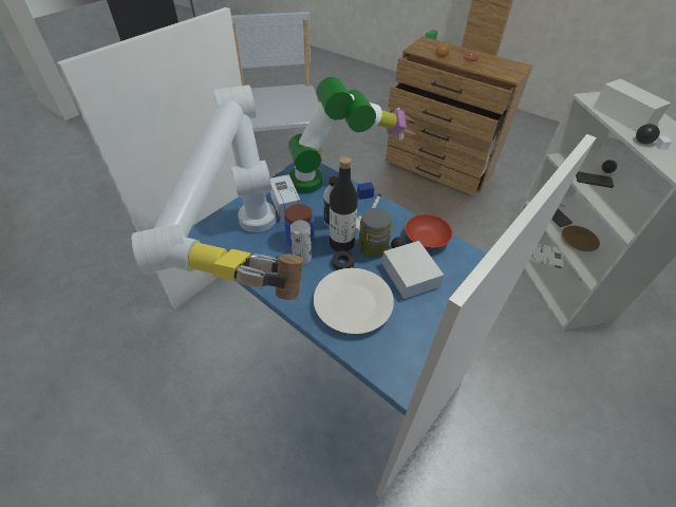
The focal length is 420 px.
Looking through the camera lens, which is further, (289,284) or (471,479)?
(471,479)

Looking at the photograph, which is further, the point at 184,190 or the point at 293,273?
the point at 184,190

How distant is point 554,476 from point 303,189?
1362mm

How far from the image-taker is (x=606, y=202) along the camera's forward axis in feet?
5.479

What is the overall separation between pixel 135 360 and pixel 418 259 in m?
1.323

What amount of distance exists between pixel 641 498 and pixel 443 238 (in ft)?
3.919

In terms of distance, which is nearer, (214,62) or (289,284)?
(289,284)

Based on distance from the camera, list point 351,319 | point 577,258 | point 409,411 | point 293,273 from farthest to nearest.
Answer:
point 577,258 > point 351,319 > point 409,411 > point 293,273

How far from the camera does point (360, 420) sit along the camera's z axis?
1.640 metres

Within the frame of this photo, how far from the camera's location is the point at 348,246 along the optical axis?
48.60 inches

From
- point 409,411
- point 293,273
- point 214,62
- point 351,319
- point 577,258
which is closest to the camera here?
point 293,273

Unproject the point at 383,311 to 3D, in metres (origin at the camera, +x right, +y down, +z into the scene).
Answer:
(0.119, 0.149, 1.093)

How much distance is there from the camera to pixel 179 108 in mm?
1449

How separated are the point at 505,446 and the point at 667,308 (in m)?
1.145

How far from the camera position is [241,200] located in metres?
1.389

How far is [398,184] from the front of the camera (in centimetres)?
261.1

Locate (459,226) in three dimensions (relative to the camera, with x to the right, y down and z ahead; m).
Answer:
(0.687, -0.152, 2.373)

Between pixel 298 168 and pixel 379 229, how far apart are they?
0.371m

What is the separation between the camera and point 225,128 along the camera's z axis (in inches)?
41.71

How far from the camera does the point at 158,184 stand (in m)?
1.543

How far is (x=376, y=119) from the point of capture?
4.215ft

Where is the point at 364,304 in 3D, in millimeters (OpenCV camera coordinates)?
(71, 136, 1117)

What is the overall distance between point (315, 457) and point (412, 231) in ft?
2.985
